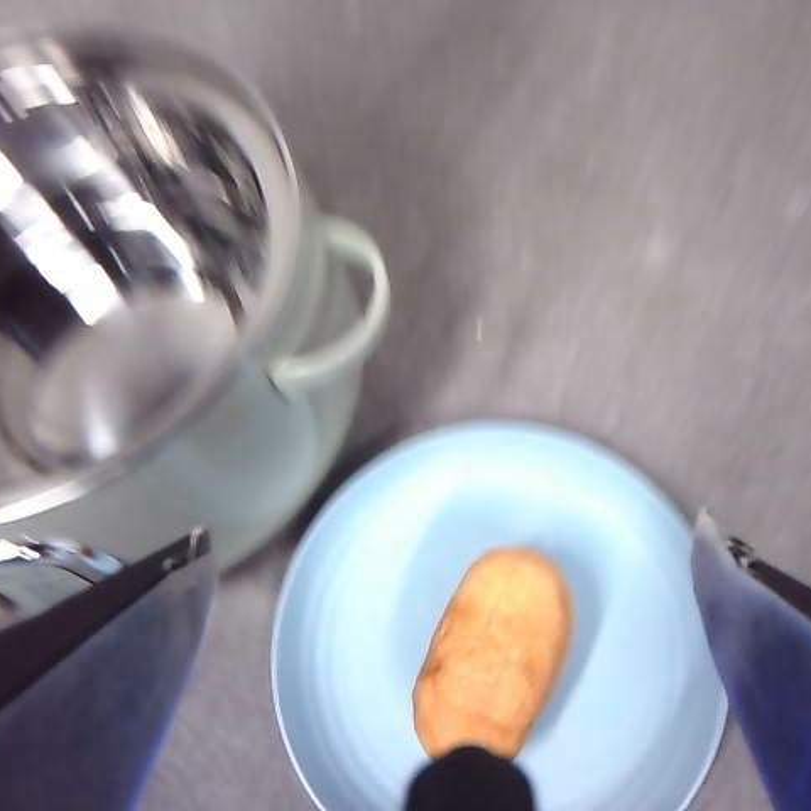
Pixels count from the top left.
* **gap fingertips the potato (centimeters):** 18
